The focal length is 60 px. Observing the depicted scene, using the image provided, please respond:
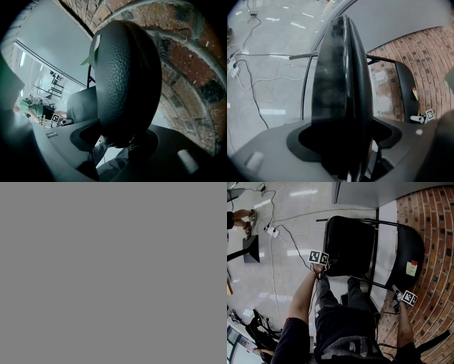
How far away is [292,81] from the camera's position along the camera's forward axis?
425 millimetres

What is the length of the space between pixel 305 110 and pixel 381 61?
87.1cm

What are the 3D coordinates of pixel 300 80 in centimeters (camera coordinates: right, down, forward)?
(-34.7, -8.5, 46.3)

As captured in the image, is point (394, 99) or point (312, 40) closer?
point (394, 99)

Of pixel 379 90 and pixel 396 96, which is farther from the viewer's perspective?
pixel 379 90

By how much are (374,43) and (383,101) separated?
58.9cm

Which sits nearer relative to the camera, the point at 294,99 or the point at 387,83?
the point at 294,99

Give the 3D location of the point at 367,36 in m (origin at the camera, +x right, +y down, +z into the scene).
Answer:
(0.229, -0.471, 0.372)

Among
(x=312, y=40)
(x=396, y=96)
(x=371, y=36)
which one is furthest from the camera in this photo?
(x=312, y=40)

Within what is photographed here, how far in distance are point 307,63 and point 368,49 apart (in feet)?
2.139

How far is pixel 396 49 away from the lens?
1.242ft

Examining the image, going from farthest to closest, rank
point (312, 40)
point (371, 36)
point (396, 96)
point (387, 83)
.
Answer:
point (312, 40)
point (387, 83)
point (396, 96)
point (371, 36)

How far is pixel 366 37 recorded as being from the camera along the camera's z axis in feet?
1.283

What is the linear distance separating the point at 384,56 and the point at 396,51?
14.1 centimetres

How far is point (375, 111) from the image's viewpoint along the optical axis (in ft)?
1.853

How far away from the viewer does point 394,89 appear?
1.418 feet

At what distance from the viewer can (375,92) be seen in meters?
0.574

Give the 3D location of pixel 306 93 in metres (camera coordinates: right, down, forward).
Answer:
(-0.292, 0.022, 0.489)

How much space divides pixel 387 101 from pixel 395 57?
0.440m

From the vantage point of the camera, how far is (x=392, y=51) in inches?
16.16

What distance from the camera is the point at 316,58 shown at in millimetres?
568

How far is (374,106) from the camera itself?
0.581m

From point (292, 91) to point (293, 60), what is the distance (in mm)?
268
